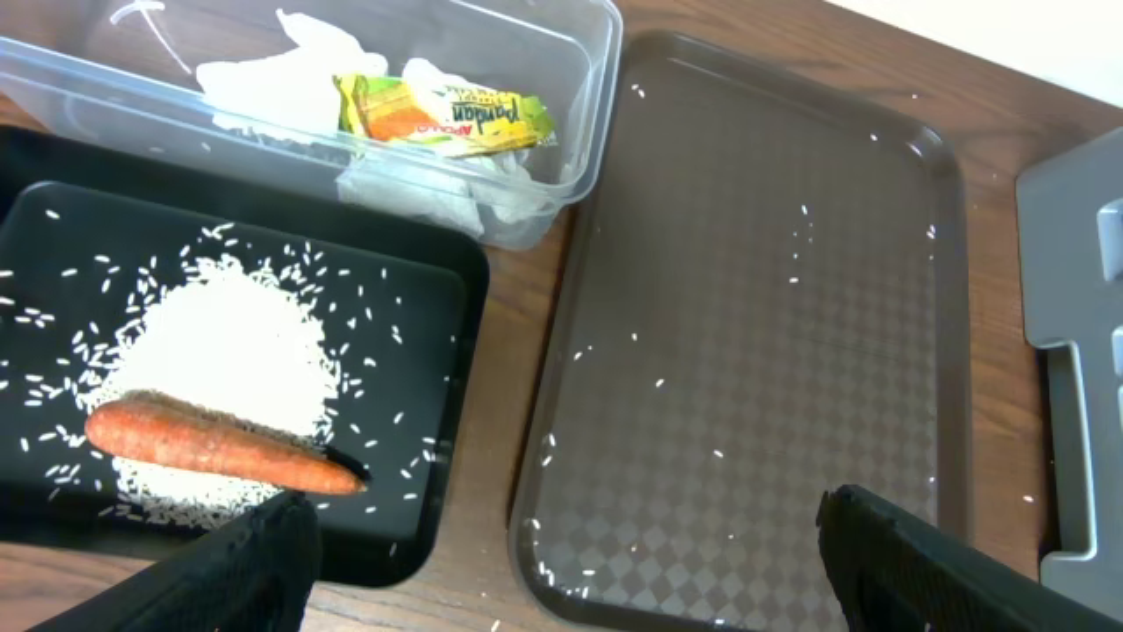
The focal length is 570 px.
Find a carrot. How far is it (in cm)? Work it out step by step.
Pixel: (150, 430)
Edges: (221, 473), (231, 425)
Span in the image = sqrt((231 - 221)**2 + (473 - 425)**2) = 49 px
Real span ~ 2.4 cm
Distance = focal length * real span / span in the image = 570 * 2.4 / 49 = 27.9 cm
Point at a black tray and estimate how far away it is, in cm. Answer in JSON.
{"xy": [134, 204], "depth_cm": 32.1}
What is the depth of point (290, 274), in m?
0.33
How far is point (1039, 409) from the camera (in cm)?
43.1
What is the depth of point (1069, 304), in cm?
42.1
